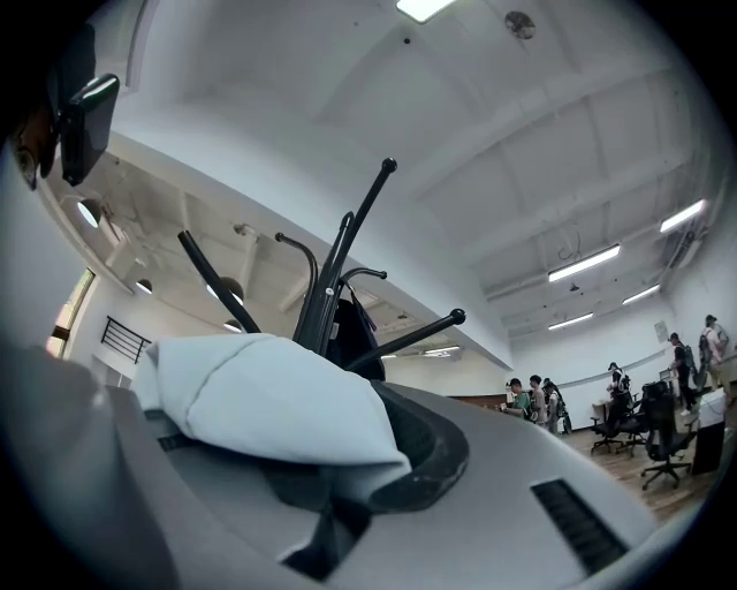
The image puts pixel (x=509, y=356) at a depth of 2.64 m.
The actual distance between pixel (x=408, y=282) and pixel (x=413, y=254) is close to 0.30 m.
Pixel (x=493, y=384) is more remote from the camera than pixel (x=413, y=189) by 1.46 m.
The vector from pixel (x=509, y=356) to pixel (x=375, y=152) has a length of 3.71 m.
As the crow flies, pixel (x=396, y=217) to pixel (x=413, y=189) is 0.42 m.
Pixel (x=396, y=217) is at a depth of 1.36 m.
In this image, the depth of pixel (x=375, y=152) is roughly 1.26 m.
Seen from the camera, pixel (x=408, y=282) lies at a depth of 1.24 m.
